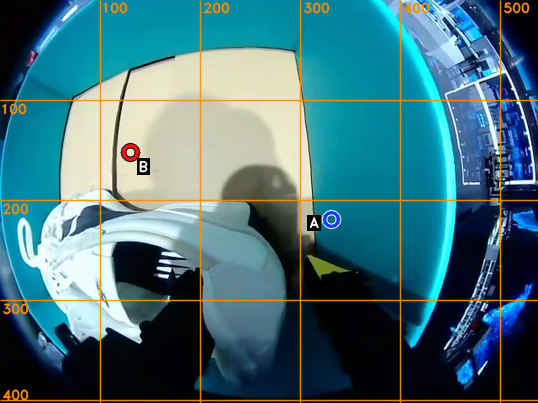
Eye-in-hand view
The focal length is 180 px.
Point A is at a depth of 13.6 cm.
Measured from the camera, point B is 14.0 cm away.
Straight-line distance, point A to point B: 20.6 cm.
